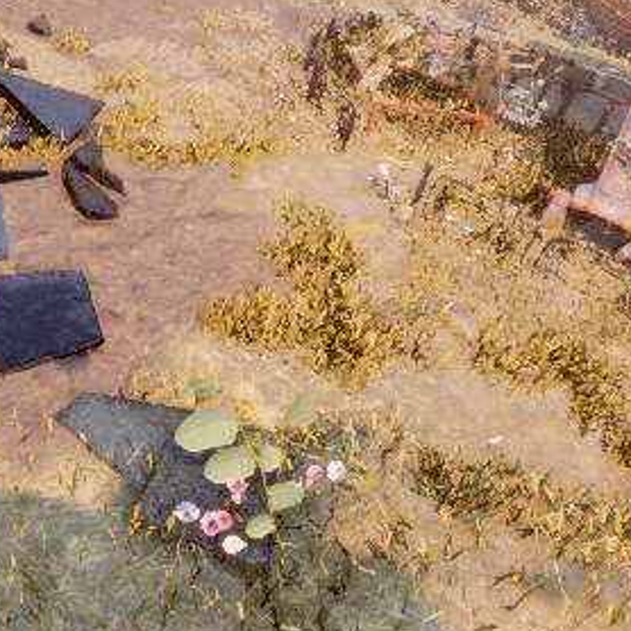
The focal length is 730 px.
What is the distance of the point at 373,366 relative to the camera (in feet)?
27.9

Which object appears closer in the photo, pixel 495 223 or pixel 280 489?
pixel 280 489

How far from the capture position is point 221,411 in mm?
4991

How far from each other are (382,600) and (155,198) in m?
7.11

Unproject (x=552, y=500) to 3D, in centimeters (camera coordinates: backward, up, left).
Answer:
(-676, -173, -216)

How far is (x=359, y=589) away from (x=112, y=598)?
1.92 m

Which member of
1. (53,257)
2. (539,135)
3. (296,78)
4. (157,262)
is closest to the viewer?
(53,257)

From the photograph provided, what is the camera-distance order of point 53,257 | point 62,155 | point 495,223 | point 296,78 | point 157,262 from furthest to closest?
point 296,78 > point 495,223 > point 62,155 > point 157,262 > point 53,257

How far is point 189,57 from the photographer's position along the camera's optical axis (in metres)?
15.0

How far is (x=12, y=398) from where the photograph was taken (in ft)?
21.9

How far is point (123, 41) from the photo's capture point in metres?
15.4

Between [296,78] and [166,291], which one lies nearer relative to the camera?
[166,291]

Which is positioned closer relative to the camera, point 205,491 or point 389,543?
point 389,543

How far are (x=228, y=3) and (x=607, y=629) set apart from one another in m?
17.5

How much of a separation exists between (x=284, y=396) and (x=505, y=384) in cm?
275

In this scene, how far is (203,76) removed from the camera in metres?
14.2

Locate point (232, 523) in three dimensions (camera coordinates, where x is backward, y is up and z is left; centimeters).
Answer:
(-562, -167, 67)

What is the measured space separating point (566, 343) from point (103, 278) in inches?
242

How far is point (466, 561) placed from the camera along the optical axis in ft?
18.7

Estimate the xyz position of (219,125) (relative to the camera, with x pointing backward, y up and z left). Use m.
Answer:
(-12.59, 3.14, 1.68)

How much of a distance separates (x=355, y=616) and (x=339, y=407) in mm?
3079

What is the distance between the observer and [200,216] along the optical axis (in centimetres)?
1017

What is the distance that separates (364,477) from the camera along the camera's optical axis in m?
6.50
